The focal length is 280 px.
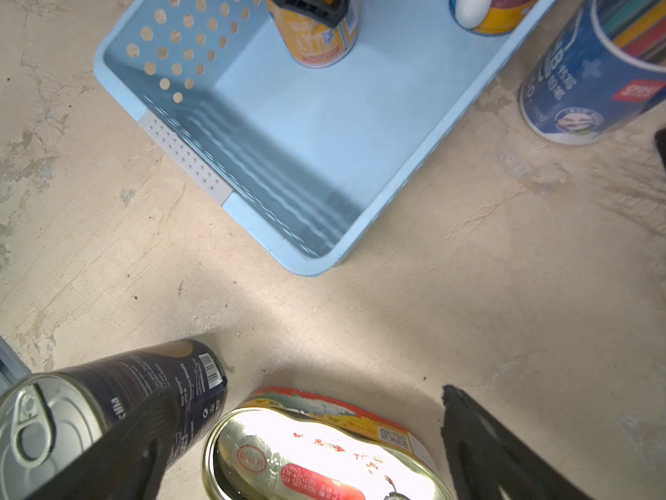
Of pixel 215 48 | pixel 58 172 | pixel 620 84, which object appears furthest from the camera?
pixel 58 172

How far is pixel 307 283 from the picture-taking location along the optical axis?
22.3 centimetres

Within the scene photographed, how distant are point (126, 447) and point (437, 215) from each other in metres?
0.213

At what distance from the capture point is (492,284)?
20.9 centimetres

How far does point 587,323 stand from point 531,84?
15.4cm

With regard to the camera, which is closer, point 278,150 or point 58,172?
point 278,150

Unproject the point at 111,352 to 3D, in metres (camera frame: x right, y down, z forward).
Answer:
(-0.198, 0.085, 0.233)

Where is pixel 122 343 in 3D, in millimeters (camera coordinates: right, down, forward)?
(-188, 77, 233)

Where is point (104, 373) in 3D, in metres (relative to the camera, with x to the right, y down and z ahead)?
(-0.118, 0.059, 0.134)

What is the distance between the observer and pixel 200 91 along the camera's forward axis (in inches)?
9.76

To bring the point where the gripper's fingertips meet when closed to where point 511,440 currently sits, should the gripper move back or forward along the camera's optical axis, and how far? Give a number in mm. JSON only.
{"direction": "back", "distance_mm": 20}

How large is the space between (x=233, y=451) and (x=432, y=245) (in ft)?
0.617

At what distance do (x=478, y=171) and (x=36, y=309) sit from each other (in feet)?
1.355

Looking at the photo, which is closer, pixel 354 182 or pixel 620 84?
pixel 620 84

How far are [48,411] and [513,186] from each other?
0.303m

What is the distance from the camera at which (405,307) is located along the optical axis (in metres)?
0.212

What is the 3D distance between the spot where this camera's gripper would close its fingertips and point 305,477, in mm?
104

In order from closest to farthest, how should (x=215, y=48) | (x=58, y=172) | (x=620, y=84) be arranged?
(x=620, y=84), (x=215, y=48), (x=58, y=172)

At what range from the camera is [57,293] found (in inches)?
9.74

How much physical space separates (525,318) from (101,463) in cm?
23.2

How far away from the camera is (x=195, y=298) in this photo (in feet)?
0.759

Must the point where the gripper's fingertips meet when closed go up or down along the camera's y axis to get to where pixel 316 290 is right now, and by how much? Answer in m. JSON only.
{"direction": "up", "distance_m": 0.021}

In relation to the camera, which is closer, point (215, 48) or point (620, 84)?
point (620, 84)

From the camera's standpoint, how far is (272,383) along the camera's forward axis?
0.214 metres

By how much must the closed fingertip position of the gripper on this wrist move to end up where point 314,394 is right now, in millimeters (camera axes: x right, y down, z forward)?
(-6, 48, 109)

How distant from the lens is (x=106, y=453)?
6.2cm

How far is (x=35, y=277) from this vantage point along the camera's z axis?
25.3 centimetres
